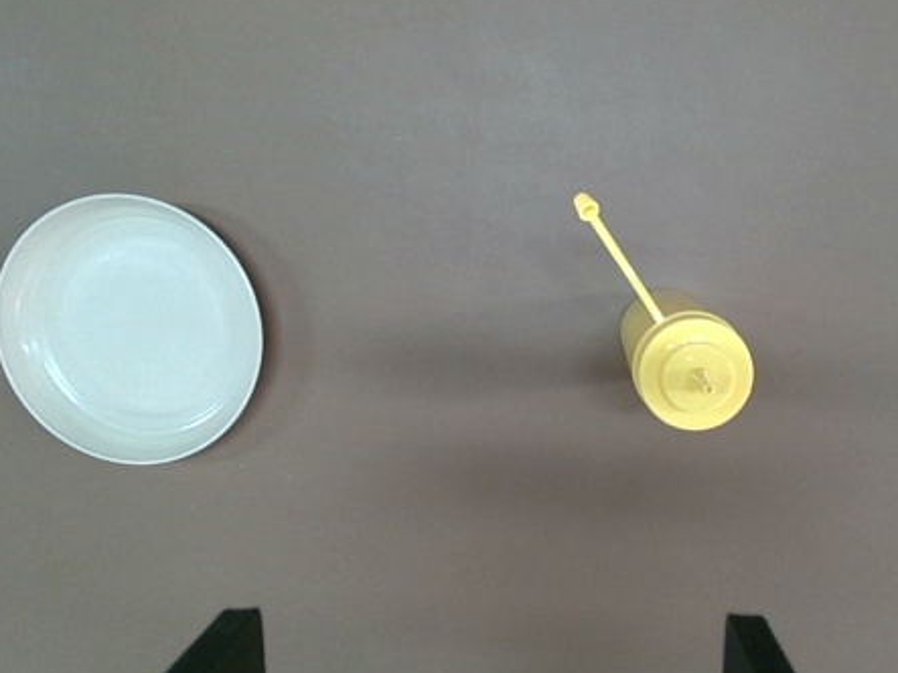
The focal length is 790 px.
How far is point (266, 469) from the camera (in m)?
0.603
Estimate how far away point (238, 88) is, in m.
0.558
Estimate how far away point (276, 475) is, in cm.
60.4
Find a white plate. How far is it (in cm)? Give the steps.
Location: (126, 309)
Edge pixels: (127, 195), (127, 463)
Size in pixels = 463 - 195 = 268 px
Real size ≈ 19.8 cm
Distance = focal length · real size / size in pixels = 790 · 19.8 / 268 = 58.4 cm
